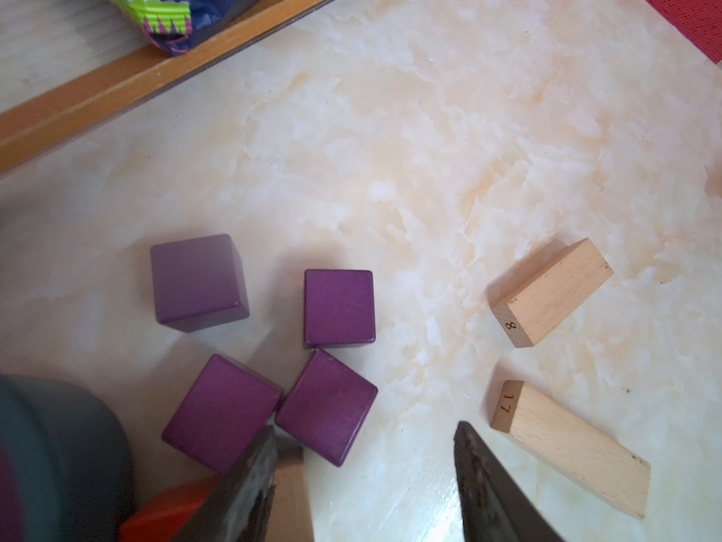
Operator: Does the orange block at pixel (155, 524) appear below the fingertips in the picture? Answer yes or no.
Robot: yes
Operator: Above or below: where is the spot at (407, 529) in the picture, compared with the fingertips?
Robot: below
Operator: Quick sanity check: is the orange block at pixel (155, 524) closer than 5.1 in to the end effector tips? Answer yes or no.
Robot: yes
